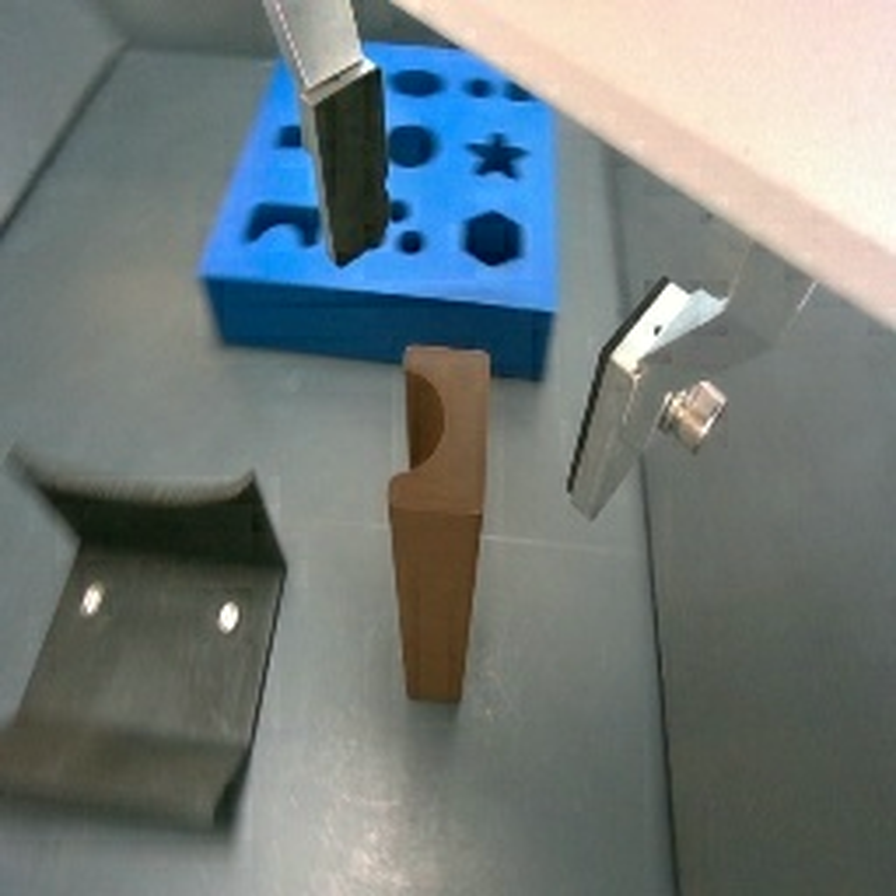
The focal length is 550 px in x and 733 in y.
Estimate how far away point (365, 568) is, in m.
0.314
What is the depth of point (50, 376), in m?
0.372
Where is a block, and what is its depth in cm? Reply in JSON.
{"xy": [467, 253], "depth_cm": 35.4}
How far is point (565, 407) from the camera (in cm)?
36.6
